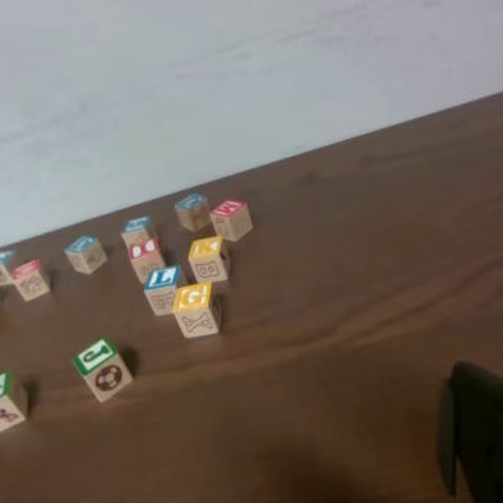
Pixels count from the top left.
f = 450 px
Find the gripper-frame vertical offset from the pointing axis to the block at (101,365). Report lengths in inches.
down: 5.5in

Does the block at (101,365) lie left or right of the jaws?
left

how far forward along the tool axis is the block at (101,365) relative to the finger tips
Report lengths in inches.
about 7.5in

